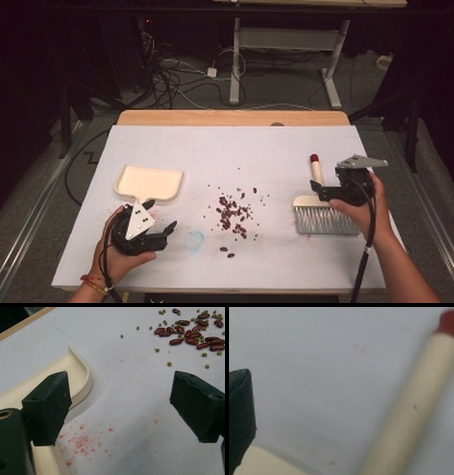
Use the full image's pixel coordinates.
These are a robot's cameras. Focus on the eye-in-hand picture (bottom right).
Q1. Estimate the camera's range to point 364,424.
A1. About 19.5 centimeters.

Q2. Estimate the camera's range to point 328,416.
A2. About 19.7 centimeters.

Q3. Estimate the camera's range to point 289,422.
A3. About 19.3 centimeters.

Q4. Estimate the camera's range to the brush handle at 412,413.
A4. About 19.5 centimeters.

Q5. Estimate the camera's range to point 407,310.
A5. About 25.0 centimeters.

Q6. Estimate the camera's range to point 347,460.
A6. About 18.3 centimeters.

